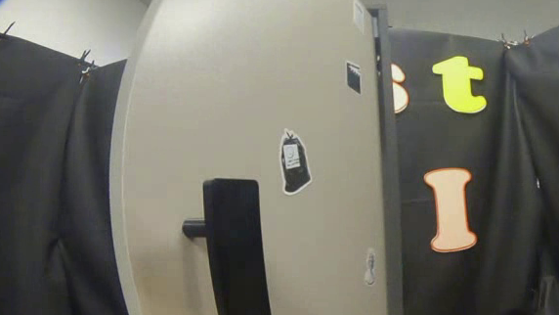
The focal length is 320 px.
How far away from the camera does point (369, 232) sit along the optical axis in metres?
0.340

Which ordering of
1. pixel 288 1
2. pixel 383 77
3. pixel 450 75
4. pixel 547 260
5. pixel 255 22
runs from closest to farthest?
pixel 255 22 → pixel 288 1 → pixel 383 77 → pixel 547 260 → pixel 450 75

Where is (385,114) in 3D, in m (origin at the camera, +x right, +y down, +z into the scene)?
(0.143, -0.071, 0.415)

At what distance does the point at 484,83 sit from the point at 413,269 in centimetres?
84.1

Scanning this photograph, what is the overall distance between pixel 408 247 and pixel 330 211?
74.6 cm

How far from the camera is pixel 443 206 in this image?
0.889 metres

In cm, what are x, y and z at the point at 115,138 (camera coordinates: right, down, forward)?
(-7.6, -1.4, 13.1)

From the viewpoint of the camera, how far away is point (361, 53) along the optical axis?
396 mm

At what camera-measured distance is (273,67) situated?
0.232 m

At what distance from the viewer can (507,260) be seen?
77.3 centimetres

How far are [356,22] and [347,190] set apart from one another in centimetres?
27.8

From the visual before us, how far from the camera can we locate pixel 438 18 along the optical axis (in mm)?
1154

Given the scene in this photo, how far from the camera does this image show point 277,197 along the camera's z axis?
211 mm

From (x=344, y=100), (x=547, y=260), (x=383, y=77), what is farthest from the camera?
(x=547, y=260)

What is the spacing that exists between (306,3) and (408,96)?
2.739 feet

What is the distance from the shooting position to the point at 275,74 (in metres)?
0.233

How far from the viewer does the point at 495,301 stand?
74.8 centimetres

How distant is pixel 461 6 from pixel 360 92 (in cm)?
130.8

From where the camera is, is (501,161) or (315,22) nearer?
(315,22)

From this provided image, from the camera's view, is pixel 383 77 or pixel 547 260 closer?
pixel 383 77

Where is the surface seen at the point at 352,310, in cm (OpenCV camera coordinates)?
(6.8, 17.5, 27.2)

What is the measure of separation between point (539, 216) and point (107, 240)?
4.922 feet

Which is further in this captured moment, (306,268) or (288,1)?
(288,1)
